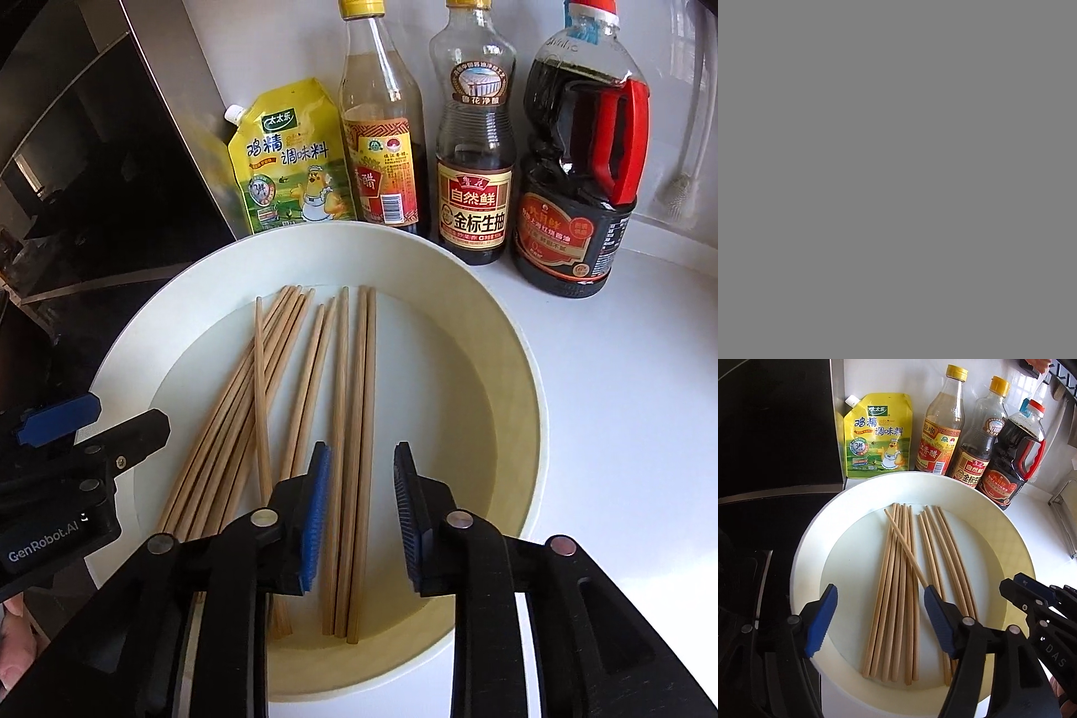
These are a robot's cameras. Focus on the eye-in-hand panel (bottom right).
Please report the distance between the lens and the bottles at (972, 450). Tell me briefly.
Looks like 9.8 inches.

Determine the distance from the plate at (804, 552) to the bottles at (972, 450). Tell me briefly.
Looks like 11.9 inches.

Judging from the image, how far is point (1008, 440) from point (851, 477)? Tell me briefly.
Around 12.4 inches.

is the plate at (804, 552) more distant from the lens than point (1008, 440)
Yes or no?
No

